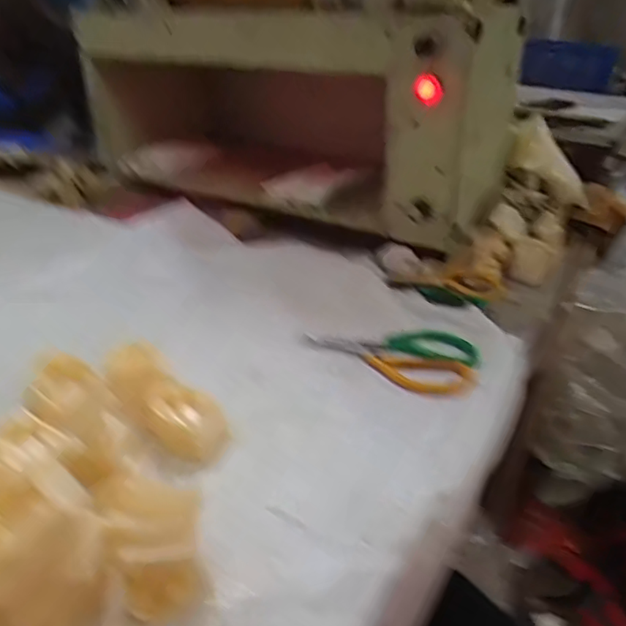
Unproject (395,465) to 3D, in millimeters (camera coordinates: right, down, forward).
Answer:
(70, 129, 495)

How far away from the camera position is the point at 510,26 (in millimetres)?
731

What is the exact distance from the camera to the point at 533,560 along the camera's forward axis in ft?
3.938

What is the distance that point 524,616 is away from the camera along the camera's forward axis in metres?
1.073

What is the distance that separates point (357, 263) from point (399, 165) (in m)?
0.137

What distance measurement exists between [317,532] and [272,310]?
334 mm

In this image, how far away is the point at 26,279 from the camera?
0.770 meters

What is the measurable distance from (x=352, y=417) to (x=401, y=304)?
20.3cm

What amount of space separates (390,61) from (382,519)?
53.4 cm

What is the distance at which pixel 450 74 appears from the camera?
2.206 ft

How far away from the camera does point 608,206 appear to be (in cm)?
93.3

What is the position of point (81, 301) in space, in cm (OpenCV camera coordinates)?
(-28.8, -1.4, 72.9)

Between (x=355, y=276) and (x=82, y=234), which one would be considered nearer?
(x=355, y=276)

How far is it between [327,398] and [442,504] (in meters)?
0.157

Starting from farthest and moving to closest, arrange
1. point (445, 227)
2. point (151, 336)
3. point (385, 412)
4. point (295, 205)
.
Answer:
point (295, 205)
point (445, 227)
point (151, 336)
point (385, 412)

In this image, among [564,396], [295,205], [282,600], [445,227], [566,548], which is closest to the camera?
[282,600]

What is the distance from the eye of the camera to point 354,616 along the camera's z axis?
1.253 ft

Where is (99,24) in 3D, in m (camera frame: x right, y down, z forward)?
(-0.354, -0.478, 0.971)

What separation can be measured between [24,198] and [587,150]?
127.4 centimetres

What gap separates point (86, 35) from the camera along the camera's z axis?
1.000 metres

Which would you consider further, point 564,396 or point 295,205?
point 564,396

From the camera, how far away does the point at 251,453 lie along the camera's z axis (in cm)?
50.9

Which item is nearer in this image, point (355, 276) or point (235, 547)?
point (235, 547)
